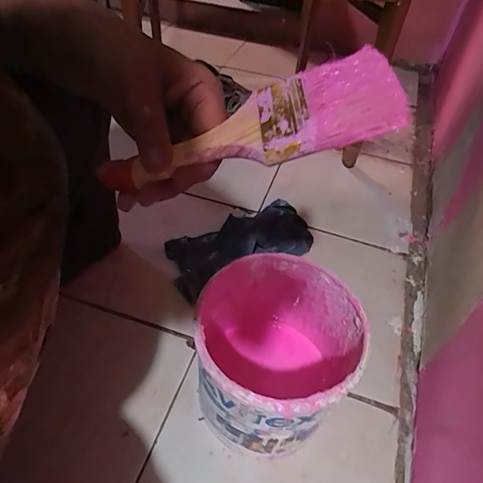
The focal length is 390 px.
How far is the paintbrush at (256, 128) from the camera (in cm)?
21.7
